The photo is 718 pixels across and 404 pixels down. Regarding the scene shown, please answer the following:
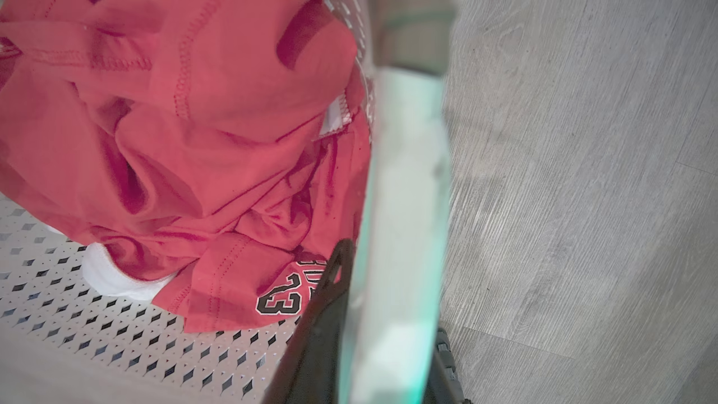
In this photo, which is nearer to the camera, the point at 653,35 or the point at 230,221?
the point at 230,221

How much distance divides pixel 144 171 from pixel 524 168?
1.355ft

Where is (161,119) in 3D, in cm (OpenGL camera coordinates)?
(-8.7, 3.6, -12.2)

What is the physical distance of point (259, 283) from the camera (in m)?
0.151

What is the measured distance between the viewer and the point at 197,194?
5.38 inches

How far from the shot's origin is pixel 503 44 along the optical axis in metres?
0.354

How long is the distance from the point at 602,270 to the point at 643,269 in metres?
0.053

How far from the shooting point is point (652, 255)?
1.205 ft

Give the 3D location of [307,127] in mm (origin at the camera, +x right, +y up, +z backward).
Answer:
(-22, 33, -125)

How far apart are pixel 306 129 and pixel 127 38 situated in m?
0.085

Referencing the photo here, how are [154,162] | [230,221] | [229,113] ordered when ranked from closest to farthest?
1. [229,113]
2. [154,162]
3. [230,221]

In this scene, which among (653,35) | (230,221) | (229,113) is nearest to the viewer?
(229,113)

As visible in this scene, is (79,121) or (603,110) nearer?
(79,121)

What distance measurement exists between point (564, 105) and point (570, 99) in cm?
1.1

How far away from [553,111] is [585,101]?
0.136ft

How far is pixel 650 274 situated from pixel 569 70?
1.018ft

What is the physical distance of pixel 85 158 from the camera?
0.131m

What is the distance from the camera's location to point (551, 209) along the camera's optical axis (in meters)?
0.380

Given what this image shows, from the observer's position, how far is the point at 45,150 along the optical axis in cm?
13.5

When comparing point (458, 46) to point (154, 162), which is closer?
point (154, 162)

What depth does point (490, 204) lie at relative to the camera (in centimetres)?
39.2

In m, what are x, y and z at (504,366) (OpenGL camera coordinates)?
(0.241, -0.270, -0.440)

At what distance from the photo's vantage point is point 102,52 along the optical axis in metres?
0.113
